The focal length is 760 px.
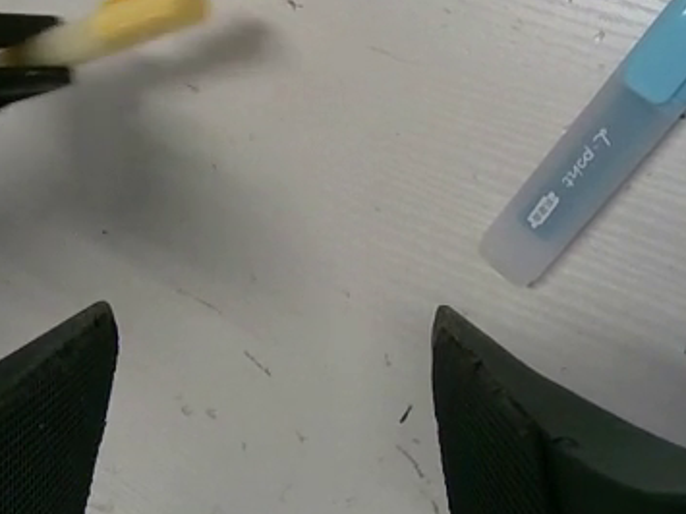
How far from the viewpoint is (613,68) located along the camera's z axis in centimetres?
24.5

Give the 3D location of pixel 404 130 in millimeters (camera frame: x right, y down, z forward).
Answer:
(23, -48, 285)

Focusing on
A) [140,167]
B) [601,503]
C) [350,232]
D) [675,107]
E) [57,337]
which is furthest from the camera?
[140,167]

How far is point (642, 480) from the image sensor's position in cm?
7.0

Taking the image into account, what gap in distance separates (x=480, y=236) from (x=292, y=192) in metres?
0.08

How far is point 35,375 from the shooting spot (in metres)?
0.10

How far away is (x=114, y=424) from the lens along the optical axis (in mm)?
392

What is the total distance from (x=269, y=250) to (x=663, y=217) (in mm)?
156

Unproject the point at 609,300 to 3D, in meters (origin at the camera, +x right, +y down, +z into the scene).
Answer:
(0.088, 0.014, 0.256)

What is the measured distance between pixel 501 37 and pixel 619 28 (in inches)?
1.51

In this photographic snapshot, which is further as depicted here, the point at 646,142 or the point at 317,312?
the point at 317,312

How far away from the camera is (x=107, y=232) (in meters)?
0.37

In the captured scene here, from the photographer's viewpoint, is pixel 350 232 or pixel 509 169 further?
pixel 350 232

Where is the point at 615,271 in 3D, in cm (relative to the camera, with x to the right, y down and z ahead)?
(9.0, 0.5, 25.4)

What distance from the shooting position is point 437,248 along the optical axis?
0.936ft

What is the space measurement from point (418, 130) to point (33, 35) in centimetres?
15.6

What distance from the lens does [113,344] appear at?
0.15 meters

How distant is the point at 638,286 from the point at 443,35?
0.359 feet

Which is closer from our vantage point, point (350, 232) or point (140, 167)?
point (350, 232)

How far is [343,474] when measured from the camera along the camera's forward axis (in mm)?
323

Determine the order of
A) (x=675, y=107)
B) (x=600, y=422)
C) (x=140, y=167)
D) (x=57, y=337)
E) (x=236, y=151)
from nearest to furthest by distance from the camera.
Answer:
(x=600, y=422), (x=57, y=337), (x=675, y=107), (x=236, y=151), (x=140, y=167)

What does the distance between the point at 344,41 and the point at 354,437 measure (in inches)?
6.32

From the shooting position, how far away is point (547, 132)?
0.848ft
